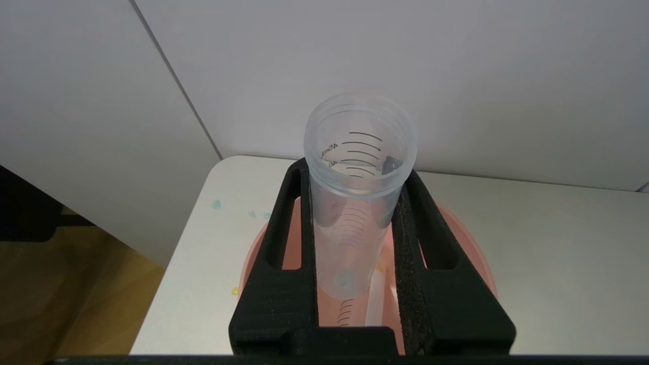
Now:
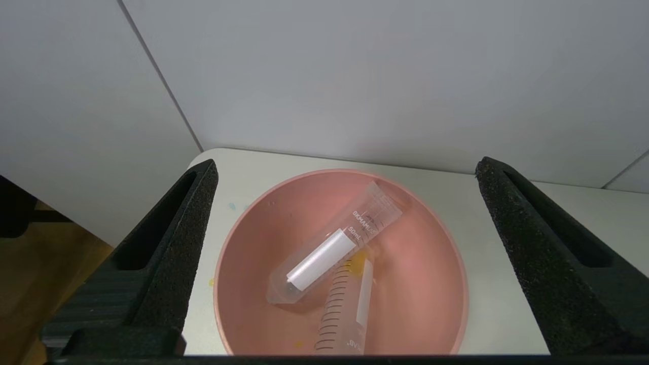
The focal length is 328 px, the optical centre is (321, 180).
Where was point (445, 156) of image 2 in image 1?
[469, 160]
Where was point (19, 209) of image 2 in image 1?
[47, 214]
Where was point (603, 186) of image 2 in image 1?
[638, 189]
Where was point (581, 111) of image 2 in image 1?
[617, 112]
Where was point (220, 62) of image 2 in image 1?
[240, 71]
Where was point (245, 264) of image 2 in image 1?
hidden
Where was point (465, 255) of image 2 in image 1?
[492, 263]
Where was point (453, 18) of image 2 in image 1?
[480, 21]
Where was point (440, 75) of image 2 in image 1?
[465, 79]
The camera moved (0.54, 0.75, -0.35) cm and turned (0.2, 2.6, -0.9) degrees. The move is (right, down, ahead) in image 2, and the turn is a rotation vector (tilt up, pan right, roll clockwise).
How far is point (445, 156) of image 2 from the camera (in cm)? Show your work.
In image 1: (469, 160)
Lens distortion: small
With the camera's turn undone = (469, 160) rotated by (-0.2, -2.6, 0.9) degrees = (452, 164)
Disparity in y = 164 - 156 = 8 px, too small to triangulate
Estimated depth ≈ 30.5 cm
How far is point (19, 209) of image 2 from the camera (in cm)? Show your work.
In image 1: (47, 214)
Lens distortion: small
With the camera's turn undone = (47, 214) rotated by (-0.2, -2.6, 0.9) degrees = (20, 212)
Disparity in y = 212 - 209 = 3 px, too small to triangulate
Estimated depth ≈ 83.3 cm
